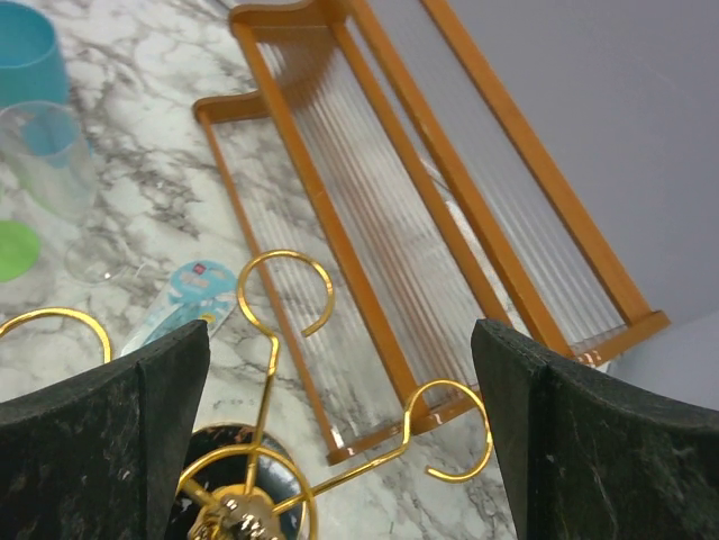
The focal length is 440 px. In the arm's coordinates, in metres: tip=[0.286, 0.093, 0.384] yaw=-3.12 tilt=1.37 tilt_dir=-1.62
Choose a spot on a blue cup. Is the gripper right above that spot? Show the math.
Blue cup: pixel (34, 75)
Where the gripper would land: (244, 445)
Offset right in the image: about -0.231 m
Offset up in the image: about 0.297 m
Image right, in the arm's axes = (cos(yaw), sin(yaw)) = (cos(-3.12), sin(-3.12)) = (-1.000, -0.022)
Image up, in the arm's axes = (-sin(yaw), cos(yaw)) = (0.022, -1.000)
Move = offset right * image right + offset up * image up = -0.231 * (-1.000, -0.022) + 0.297 * (0.022, -1.000) = (0.238, -0.292) m
Goal = tip + move = (0.286, 0.093) + (0.238, -0.292) = (0.524, -0.199) m
Length of the move = sqrt(0.238^2 + (-0.292)^2) = 0.377 m
Lined up (within 0.02 m)? 0.377 >= 0.02, so no
